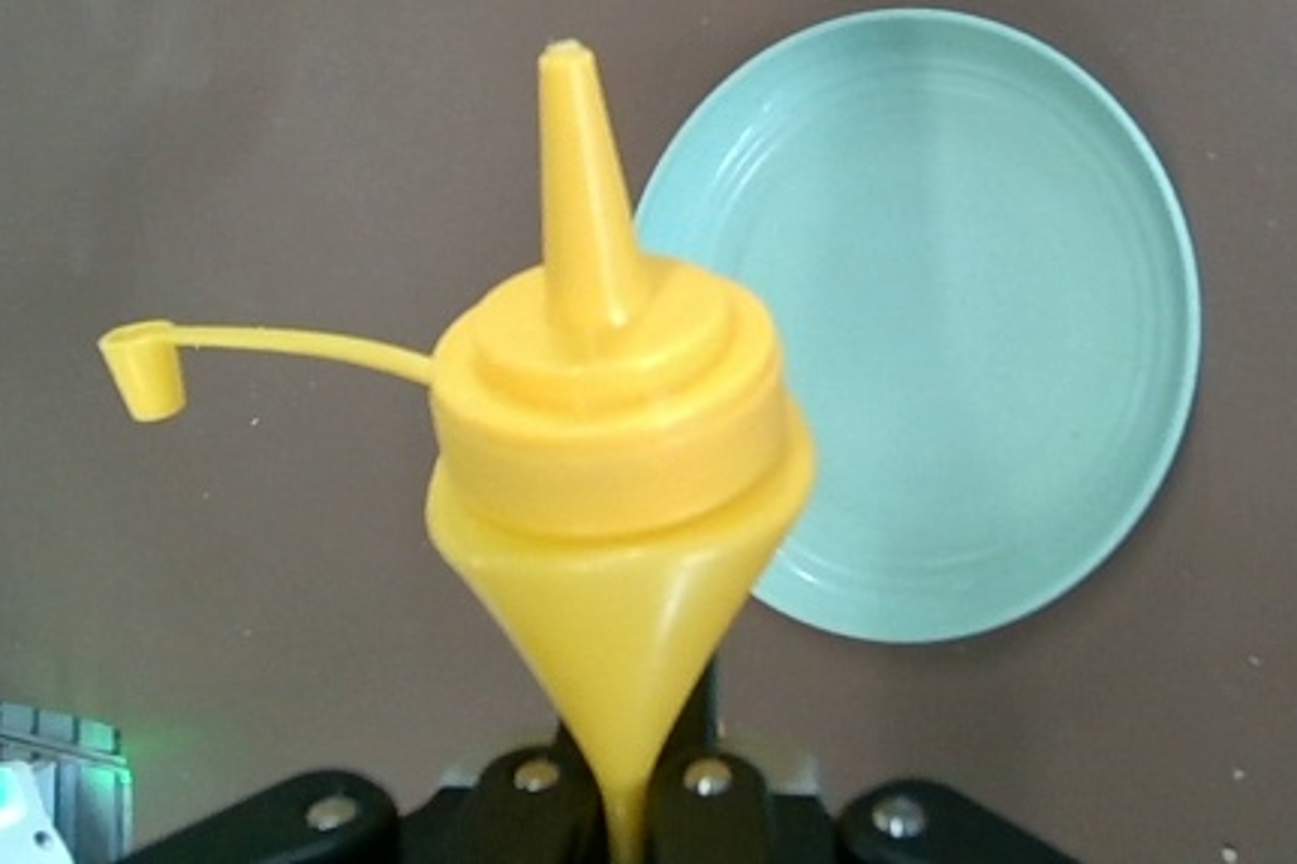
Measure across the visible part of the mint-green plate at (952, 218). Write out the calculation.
Physical size ~ 19.1 cm
Opposite edges: (846, 20), (1034, 607)
Size in pixels = sqrt((1034 - 846)**2 + (607 - 20)**2) = 616 px
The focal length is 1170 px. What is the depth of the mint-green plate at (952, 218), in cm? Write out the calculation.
Distance = focal length * physical size / size in pixels = 1170 * 19.1 / 616 = 36.3 cm
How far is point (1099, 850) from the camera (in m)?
0.347
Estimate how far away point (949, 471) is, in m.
0.372
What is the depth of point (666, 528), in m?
0.118
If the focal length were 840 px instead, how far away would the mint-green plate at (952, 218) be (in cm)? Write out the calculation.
Distance = focal length * physical size / size in pixels = 840 * 19.1 / 616 = 26.0 cm
